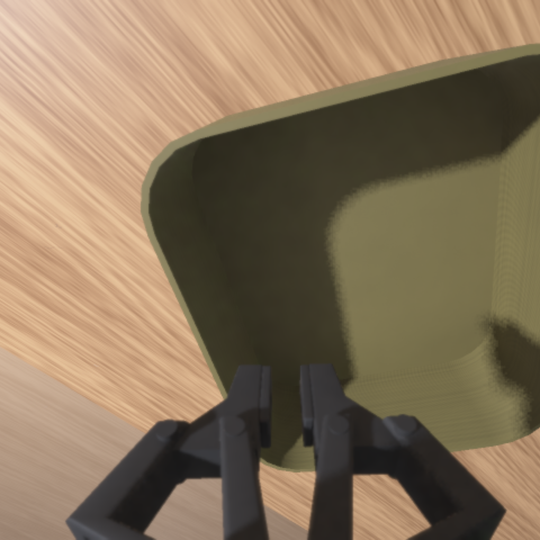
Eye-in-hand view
left or right of the jaws: pixel <361, 110>
Tell me briefly.
Easy: right.
How far off are the gripper fingertips from the bin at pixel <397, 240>, in inches? Tell me briefly.
Estimated at 5.2 in.
Pixel <361, 110>: how far in front of the fingers, along the direction the hand points, in inches? Tell me briefly.
Something like 4.5 in.
